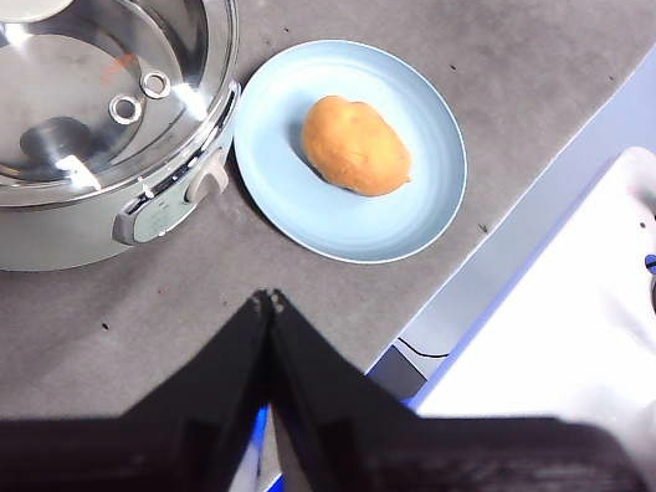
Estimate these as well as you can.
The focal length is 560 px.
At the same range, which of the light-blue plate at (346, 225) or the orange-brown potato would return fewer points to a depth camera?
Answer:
the orange-brown potato
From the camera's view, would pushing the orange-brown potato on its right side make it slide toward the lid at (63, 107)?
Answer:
yes
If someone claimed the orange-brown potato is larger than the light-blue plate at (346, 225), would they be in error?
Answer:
yes
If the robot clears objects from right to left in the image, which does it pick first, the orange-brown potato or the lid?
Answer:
the orange-brown potato
